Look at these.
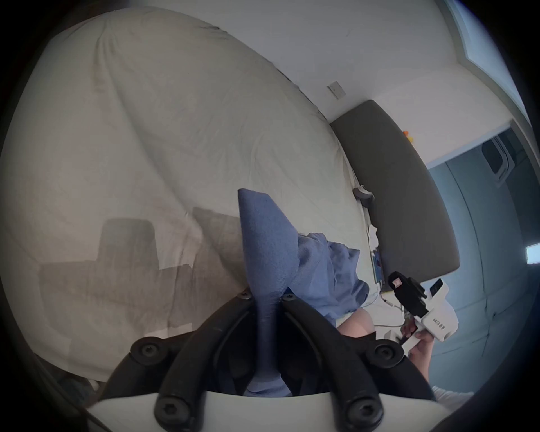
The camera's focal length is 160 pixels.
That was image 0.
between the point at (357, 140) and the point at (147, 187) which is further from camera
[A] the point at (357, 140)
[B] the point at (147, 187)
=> [A]
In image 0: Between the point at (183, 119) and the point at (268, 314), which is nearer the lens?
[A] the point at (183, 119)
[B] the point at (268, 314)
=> [B]
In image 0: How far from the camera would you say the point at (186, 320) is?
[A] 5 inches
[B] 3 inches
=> [A]
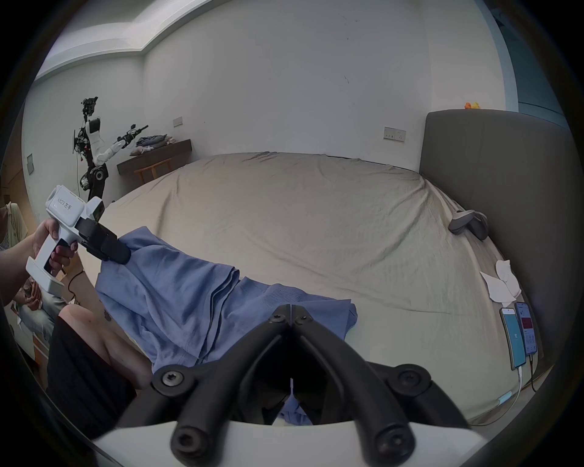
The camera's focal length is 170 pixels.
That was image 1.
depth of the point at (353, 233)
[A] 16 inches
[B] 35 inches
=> [A]
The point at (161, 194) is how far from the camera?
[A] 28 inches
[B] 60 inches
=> [A]
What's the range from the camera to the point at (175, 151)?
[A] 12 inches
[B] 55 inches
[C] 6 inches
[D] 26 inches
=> [B]
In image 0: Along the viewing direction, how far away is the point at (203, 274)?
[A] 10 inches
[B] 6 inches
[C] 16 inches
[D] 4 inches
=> [B]
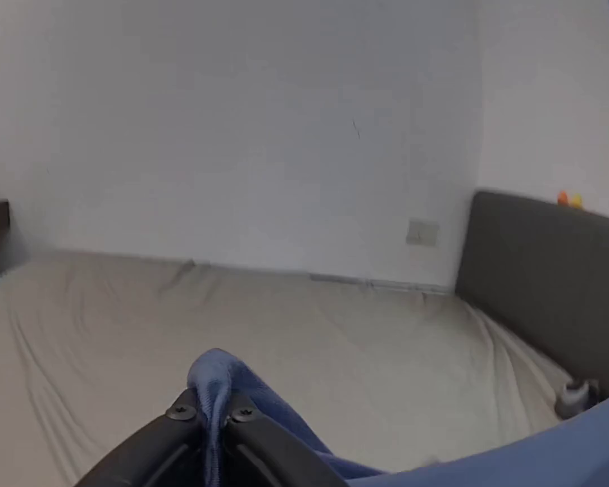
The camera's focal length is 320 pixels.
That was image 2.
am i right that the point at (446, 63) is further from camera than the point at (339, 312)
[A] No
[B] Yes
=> [B]
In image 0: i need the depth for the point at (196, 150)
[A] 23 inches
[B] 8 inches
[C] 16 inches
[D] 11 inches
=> [B]
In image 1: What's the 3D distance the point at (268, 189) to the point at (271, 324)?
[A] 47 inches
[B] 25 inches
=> [B]
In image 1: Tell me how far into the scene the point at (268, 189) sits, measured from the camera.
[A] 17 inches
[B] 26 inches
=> [B]
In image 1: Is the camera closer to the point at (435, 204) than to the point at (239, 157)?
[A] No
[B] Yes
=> [B]
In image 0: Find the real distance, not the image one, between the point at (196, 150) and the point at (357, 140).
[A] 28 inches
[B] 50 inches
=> [B]
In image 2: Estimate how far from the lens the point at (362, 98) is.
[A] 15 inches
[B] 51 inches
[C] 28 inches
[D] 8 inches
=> [B]
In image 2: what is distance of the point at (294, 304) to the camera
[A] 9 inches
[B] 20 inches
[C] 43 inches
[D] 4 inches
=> [C]
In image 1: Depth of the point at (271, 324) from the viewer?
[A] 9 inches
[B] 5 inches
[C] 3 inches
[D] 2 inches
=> [C]
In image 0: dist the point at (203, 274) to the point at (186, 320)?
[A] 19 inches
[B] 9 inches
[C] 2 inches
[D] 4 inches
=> [C]
